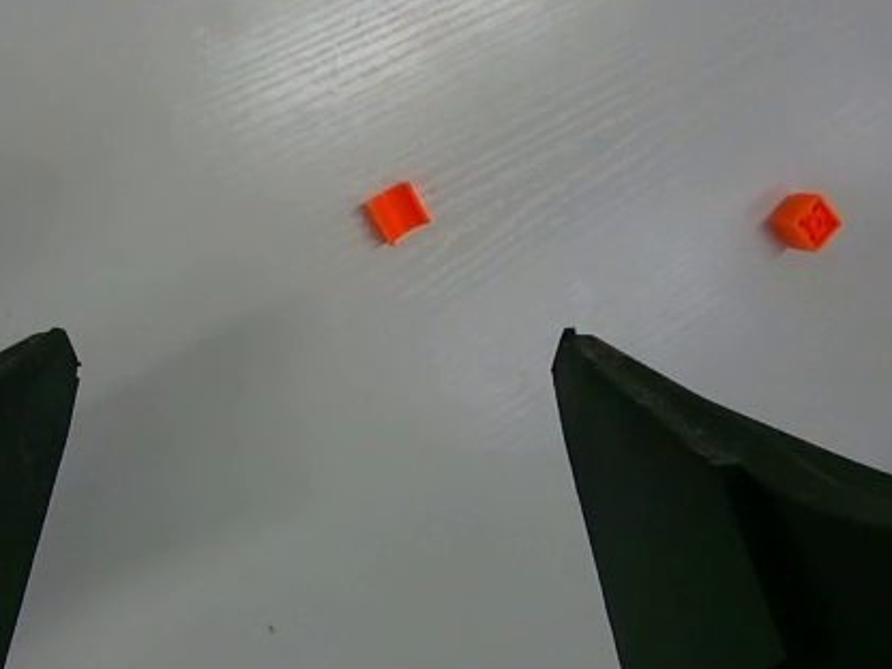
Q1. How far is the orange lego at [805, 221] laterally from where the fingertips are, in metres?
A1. right 0.178 m

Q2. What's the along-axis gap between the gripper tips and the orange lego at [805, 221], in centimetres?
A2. about 12.5 cm

